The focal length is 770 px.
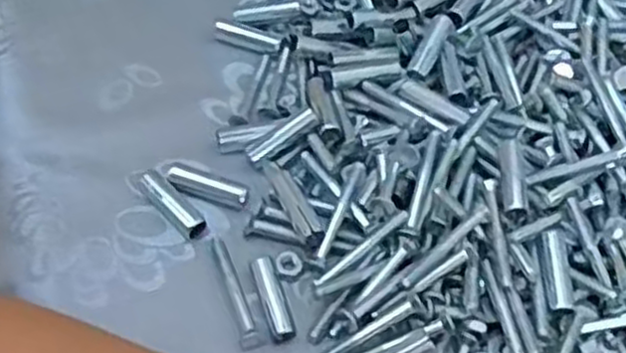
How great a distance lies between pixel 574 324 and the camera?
341 mm

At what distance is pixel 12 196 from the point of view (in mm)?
367

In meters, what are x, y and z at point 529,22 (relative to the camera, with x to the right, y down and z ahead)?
(0.125, -0.089, 0.443)

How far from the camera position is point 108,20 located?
1.456ft

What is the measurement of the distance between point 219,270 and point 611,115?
0.705 ft

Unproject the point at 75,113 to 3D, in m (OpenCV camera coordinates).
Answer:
(-0.122, -0.032, 0.394)

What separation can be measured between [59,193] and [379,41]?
0.622ft

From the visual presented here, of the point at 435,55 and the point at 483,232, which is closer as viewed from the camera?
the point at 483,232

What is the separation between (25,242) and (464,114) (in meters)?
0.224

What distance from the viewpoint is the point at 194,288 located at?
0.341m

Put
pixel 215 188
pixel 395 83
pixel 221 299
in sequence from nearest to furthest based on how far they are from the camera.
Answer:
pixel 221 299 < pixel 215 188 < pixel 395 83

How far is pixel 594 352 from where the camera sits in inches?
13.67

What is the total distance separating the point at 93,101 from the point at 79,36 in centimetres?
5.3

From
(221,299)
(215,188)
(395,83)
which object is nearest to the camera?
(221,299)

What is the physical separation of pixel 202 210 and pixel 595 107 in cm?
20.8

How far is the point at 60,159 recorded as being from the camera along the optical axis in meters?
0.376

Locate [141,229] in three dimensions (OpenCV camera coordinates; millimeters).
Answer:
(-80, 25, 360)

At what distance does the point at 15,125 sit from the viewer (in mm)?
401

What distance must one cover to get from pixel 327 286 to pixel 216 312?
0.051 meters

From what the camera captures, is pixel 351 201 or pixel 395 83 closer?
pixel 351 201

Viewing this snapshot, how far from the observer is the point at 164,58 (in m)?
0.427

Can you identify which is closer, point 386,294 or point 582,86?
point 386,294

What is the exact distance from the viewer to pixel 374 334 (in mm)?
330
